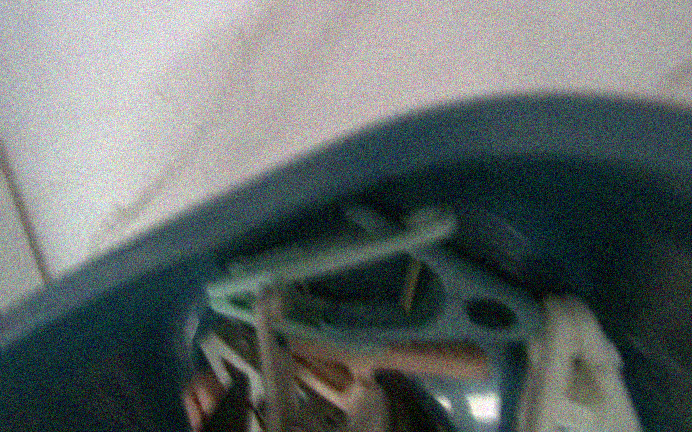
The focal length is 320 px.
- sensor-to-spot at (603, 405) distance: 3.3 inches.
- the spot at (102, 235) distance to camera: 4.7 inches.
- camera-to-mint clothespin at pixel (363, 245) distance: 3.3 inches.
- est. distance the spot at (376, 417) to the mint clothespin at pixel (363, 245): 1.9 inches.
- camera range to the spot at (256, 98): 4.0 inches.
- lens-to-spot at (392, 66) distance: 3.7 inches.
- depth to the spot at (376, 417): 3.6 inches.
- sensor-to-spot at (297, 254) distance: 3.6 inches.
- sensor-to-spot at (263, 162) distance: 4.2 inches.
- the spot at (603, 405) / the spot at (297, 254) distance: 3.3 inches.
